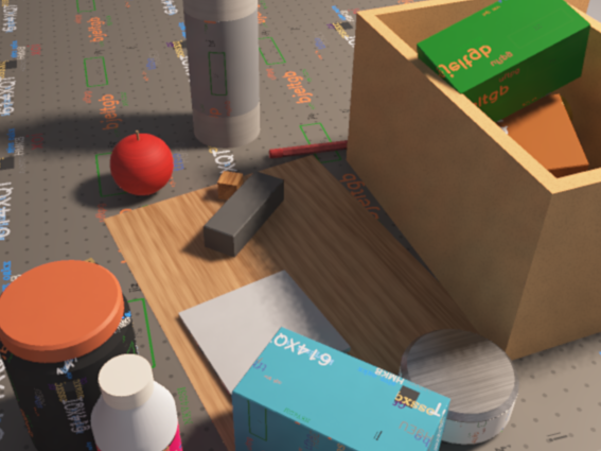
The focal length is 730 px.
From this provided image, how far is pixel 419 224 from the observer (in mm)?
669

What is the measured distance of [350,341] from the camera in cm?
60.1

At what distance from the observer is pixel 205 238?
0.68m

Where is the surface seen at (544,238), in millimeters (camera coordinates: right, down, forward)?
(166, 9, 505)

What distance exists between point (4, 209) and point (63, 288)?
30.1 cm

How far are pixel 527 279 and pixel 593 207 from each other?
6.7cm

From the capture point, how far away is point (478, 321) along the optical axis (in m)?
0.61

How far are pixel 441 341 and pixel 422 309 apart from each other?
0.07 metres

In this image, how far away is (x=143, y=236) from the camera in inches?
27.43

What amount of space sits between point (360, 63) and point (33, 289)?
388 mm

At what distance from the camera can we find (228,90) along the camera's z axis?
0.77 meters

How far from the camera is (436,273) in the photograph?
65.9cm

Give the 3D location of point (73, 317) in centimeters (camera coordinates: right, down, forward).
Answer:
(-13.9, 5.7, 44.6)

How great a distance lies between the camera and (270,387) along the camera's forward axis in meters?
0.47

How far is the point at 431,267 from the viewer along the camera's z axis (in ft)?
2.18

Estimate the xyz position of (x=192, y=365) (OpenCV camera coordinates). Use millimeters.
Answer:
(-86, 111, 579)

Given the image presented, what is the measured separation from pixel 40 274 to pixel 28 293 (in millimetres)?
18
